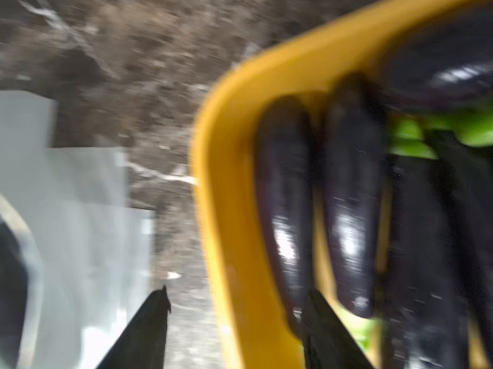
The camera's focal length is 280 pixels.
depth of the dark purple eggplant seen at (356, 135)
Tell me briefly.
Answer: It's roughly 153 mm from the lens.
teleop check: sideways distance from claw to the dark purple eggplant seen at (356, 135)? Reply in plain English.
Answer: For the dark purple eggplant seen at (356, 135): 68 mm to the right.
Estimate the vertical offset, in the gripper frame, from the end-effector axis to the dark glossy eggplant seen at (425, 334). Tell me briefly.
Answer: Move the gripper 60 mm down.
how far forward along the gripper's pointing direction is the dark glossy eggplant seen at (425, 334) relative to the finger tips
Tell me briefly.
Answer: Roughly 26 mm ahead of the tips.
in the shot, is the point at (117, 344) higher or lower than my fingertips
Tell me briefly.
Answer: In the shot, the point at (117, 344) appears lower than the fingertips.
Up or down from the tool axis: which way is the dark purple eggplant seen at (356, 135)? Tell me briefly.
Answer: Move up.
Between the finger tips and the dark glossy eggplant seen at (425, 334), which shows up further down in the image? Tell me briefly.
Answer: The dark glossy eggplant seen at (425, 334) is further down in the image.
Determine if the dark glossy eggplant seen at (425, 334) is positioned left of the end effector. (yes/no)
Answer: No.
